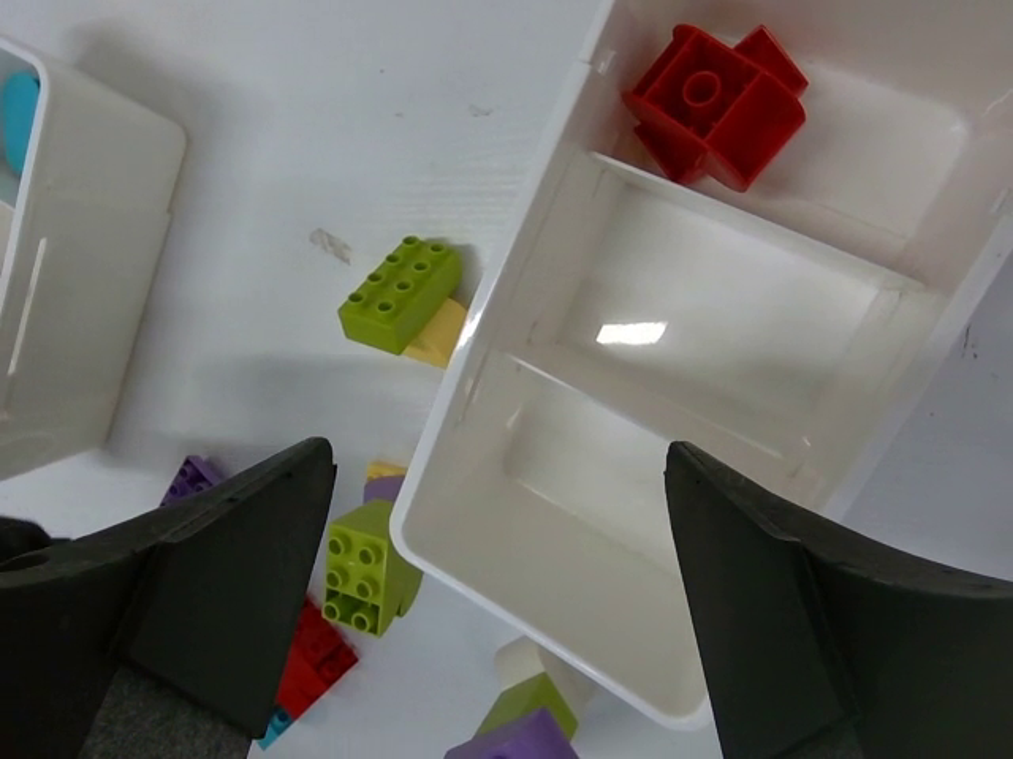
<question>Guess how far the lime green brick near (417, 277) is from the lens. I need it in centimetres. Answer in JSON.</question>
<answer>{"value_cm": 30.5}</answer>
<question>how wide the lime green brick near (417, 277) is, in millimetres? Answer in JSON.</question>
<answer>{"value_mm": 36}</answer>
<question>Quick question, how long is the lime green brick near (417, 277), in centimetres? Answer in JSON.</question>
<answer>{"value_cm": 6.7}</answer>
